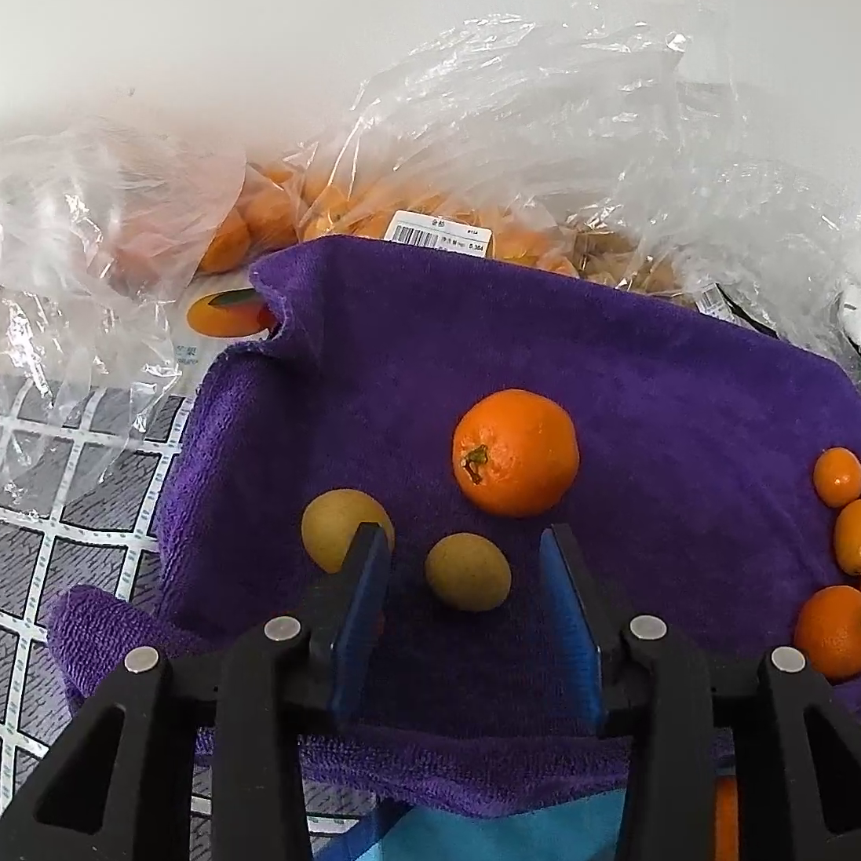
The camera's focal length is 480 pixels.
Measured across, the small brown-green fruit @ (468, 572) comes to 2.5 cm.
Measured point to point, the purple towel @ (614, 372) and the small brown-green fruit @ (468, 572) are 14.6 cm apart.
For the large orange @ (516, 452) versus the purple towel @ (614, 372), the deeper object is the purple towel.
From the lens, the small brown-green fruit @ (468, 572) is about 13.1 cm away.
